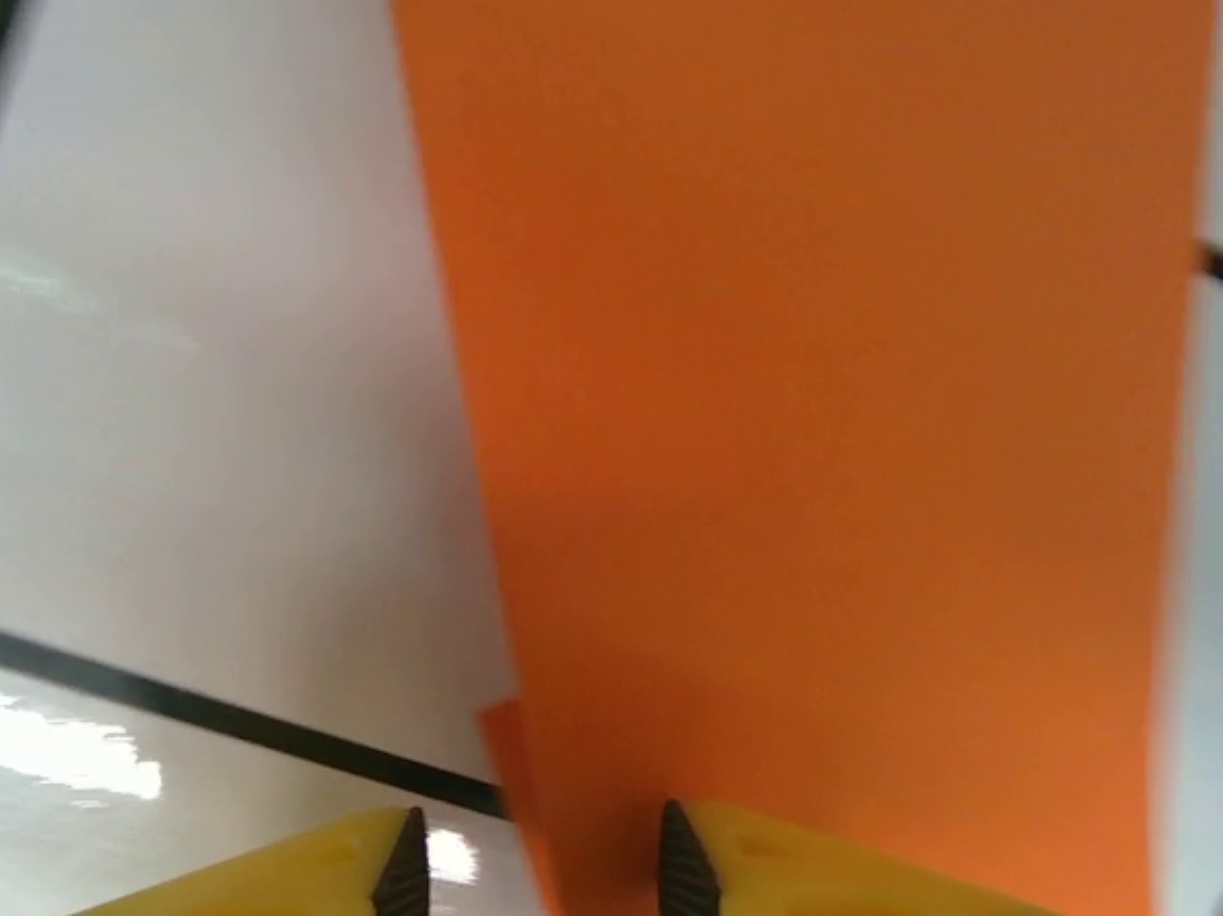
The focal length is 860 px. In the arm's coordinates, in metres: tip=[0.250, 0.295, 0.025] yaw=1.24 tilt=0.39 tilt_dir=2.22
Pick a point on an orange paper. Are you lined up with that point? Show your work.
Orange paper: pixel (819, 277)
Where the gripper would land: (526, 810)
Offset right in the picture ≈ 0.033 m
Offset up in the picture ≈ 0.061 m
Picture right, in the arm's axes = (cos(yaw), sin(yaw)) = (cos(1.24), sin(1.24)) = (0.325, 0.946)
Picture up, in the arm's axes = (-sin(yaw), cos(yaw)) = (-0.946, 0.325)
Move = offset right × picture right + offset up × picture up = 0.033 × (0.325, 0.946) + 0.061 × (-0.946, 0.325) = (-0.047, 0.051) m
Goal = tip + move = (0.250, 0.295) + (-0.047, 0.051) = (0.203, 0.346) m
Distance to move = √((-0.047)² + 0.051²) = 0.069 m
Lined up (within 0.02 m)? 0.069 ≥ 0.02, so no
